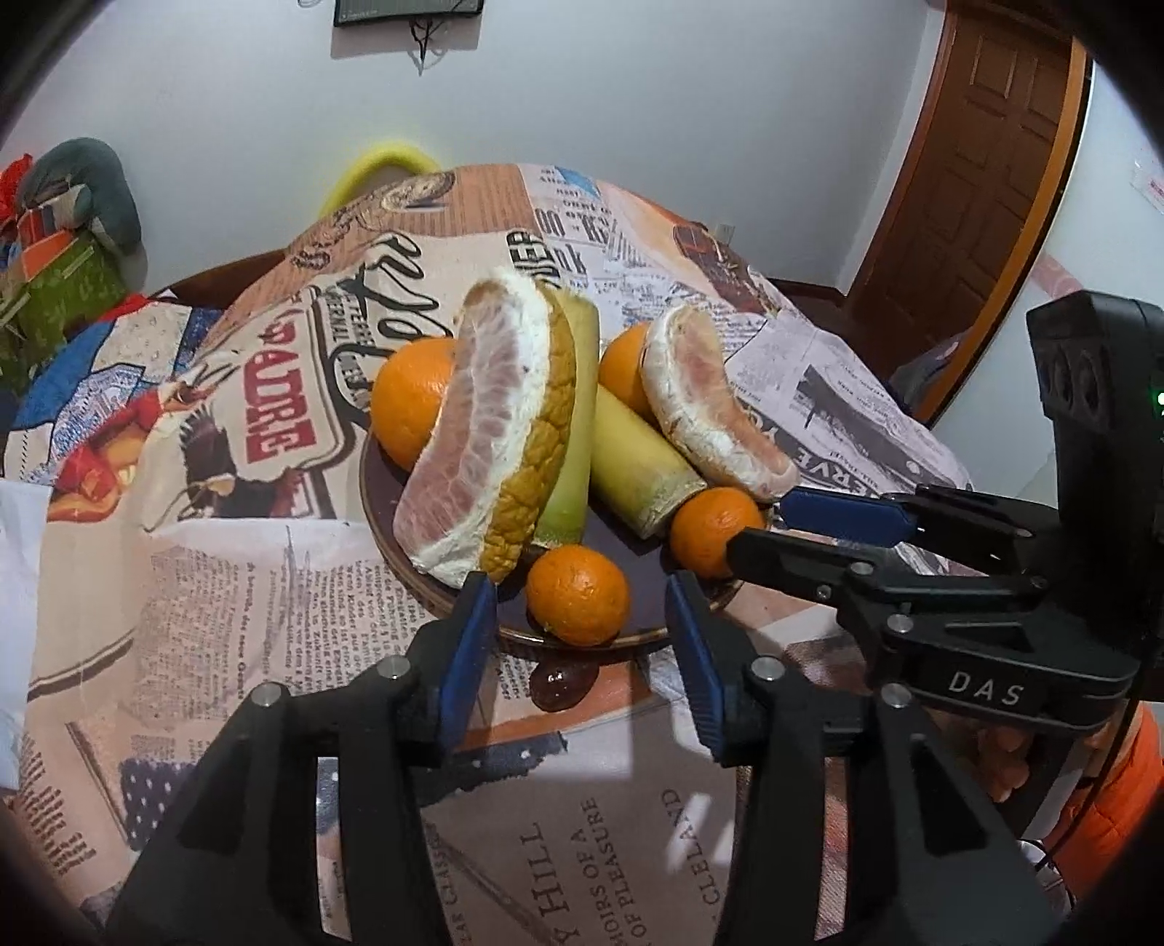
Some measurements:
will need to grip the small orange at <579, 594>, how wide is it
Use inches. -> 1.4
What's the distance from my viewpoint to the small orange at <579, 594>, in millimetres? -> 127
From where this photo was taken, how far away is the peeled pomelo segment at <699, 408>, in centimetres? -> 18.3
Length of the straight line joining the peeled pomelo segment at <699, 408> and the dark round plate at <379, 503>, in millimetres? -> 139
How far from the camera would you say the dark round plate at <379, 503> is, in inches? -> 6.7
